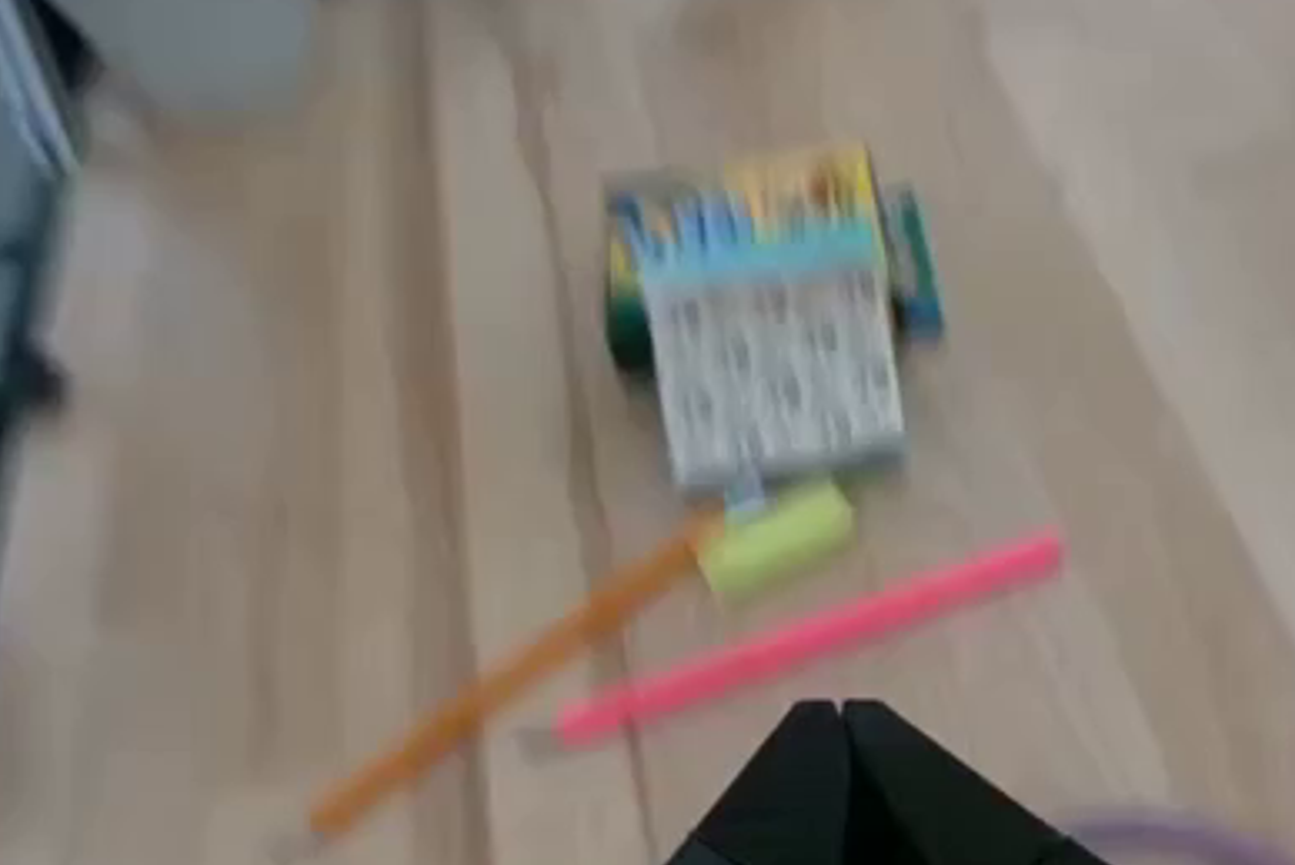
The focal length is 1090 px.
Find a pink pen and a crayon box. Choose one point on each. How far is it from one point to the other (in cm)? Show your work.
Pink pen: pixel (809, 649), depth ≈ 32.2 cm
Crayon box: pixel (759, 298), depth ≈ 34.5 cm
Difference across the image ≈ 11.0 cm
Depth difference = 34.5 − 32.2 = 2.3 cm
Straight-line distance = √(difference across the image² + depth difference²) = √(11.0² + 2.3²) = 11.2 cm
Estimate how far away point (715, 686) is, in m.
0.32
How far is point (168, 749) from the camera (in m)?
0.34
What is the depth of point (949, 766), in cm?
8.8
